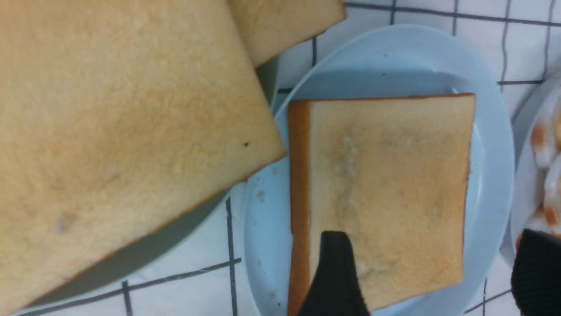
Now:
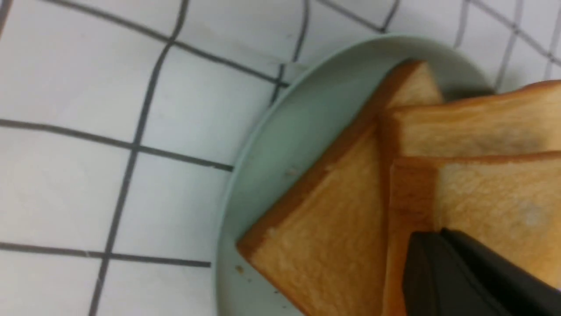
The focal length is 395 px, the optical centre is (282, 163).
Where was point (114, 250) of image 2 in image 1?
out of view
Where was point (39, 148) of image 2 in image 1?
out of view
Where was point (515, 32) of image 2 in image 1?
out of view
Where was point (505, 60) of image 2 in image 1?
out of view
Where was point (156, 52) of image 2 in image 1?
out of view
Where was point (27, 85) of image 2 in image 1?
out of view
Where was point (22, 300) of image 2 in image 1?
out of view
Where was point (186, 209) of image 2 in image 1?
out of view
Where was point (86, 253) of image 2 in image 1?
out of view
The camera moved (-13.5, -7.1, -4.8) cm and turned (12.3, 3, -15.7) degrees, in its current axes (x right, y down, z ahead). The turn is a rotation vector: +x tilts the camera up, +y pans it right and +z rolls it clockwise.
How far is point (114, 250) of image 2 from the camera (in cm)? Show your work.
Match in image 1: out of view, so can't triangulate
Estimated depth ~ 14.2 cm
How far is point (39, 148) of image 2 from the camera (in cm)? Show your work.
Match in image 1: out of view, so can't triangulate
Estimated depth ~ 12.7 cm
